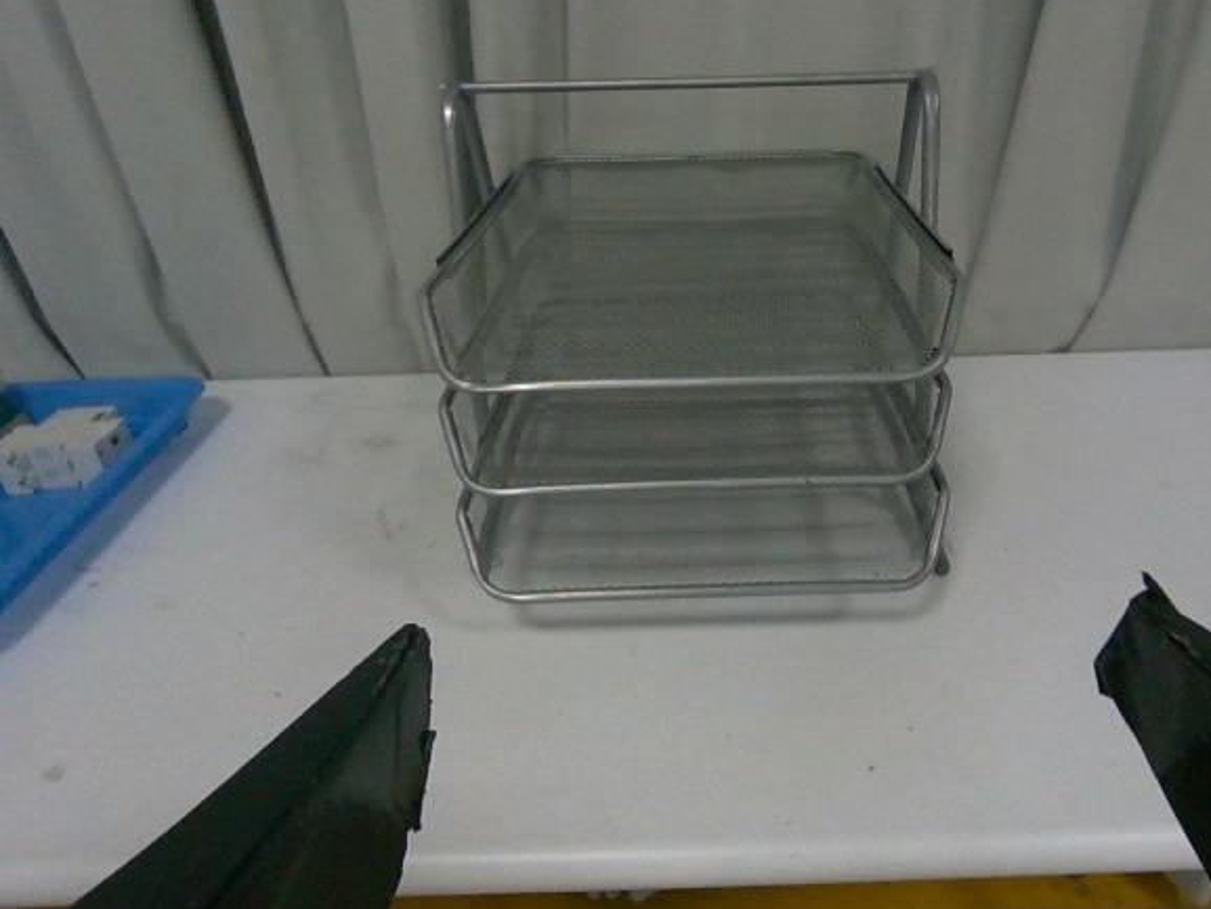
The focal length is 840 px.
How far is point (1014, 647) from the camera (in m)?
0.452
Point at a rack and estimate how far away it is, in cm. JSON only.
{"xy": [758, 284], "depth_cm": 69.9}
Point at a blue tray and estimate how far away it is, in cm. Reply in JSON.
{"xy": [38, 523], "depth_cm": 57.3}
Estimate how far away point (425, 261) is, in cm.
66.6
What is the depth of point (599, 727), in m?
0.412
